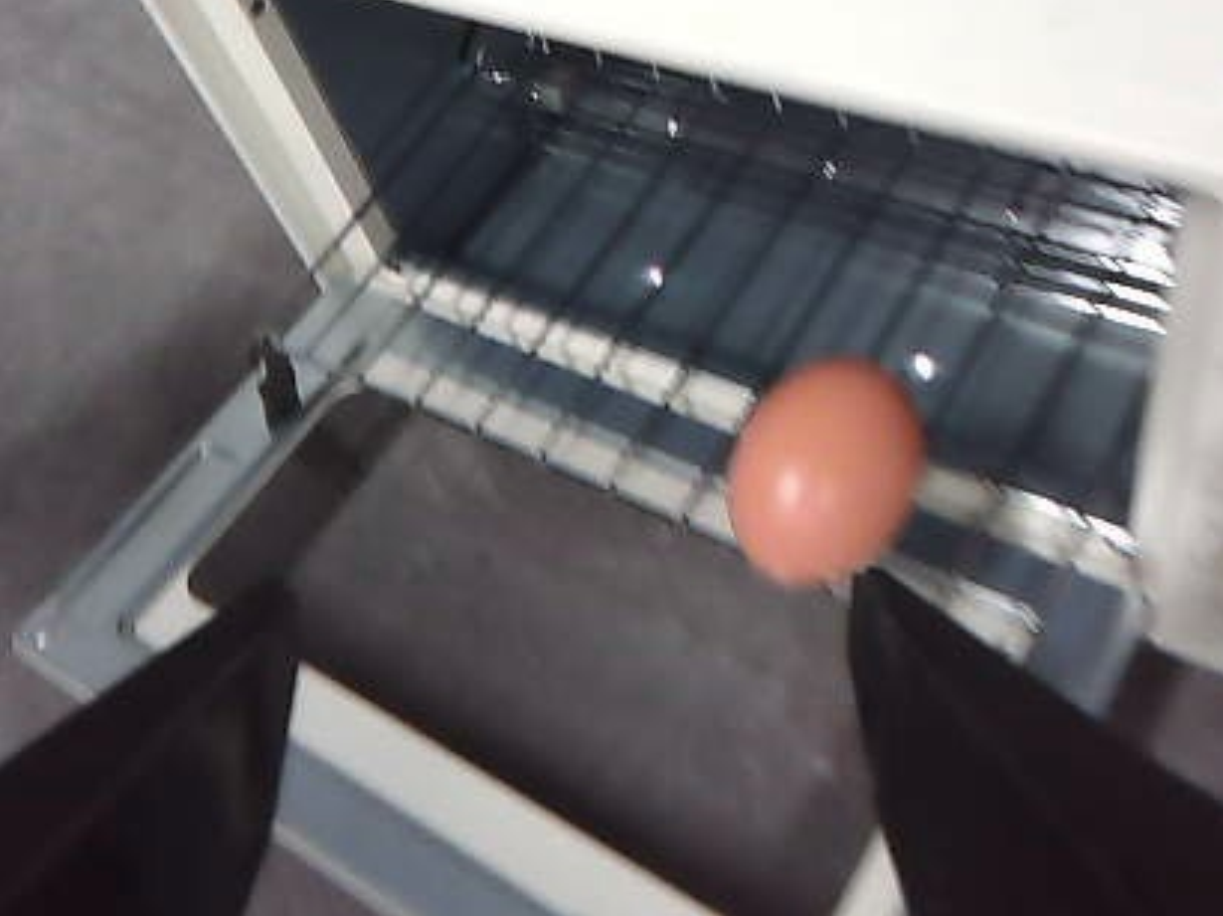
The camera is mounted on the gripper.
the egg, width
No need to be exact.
The width of the egg is 48 mm.

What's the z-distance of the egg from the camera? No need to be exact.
In this image, the depth of the egg is roughly 336 mm.

